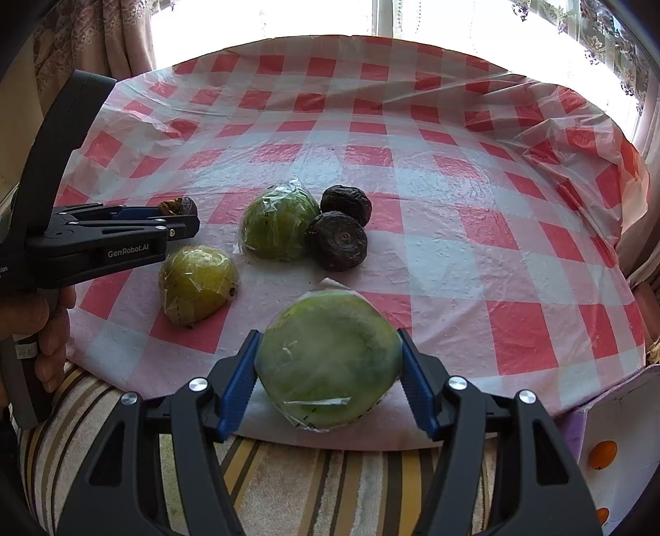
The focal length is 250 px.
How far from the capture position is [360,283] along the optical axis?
164 mm

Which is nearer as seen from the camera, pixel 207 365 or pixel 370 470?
pixel 370 470

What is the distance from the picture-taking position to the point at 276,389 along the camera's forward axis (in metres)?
0.094

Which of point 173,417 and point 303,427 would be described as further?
point 303,427

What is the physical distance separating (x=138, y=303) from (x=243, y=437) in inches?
5.13

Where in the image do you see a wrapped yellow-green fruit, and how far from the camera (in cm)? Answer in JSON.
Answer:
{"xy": [197, 283], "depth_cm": 13.9}

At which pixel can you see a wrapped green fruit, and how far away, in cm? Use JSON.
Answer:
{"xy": [279, 225], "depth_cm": 16.1}

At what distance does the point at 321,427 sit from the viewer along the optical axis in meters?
0.091

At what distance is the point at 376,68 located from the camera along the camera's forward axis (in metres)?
0.403

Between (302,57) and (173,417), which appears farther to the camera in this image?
(302,57)

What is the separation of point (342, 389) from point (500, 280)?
14.9 centimetres

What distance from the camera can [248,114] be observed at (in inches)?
15.82

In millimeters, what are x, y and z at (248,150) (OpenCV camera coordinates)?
(-108, -162, 303)

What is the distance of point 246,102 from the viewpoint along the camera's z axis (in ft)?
1.342

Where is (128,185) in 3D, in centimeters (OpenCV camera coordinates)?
(-30.6, -13.1, 28.2)

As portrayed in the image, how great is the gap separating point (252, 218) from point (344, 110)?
0.378 meters

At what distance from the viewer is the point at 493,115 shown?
13.66 inches

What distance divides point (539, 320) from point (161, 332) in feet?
0.884

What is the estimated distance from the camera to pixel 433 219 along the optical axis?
0.671 feet
